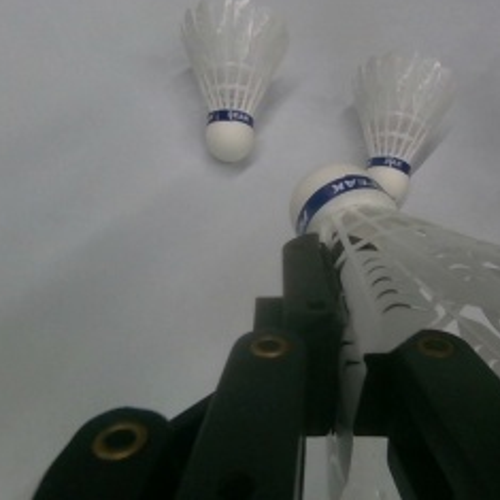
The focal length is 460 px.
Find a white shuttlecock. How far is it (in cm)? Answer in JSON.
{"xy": [405, 84], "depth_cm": 25.5}
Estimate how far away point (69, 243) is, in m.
0.217
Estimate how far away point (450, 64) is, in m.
0.355
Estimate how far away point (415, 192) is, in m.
0.285
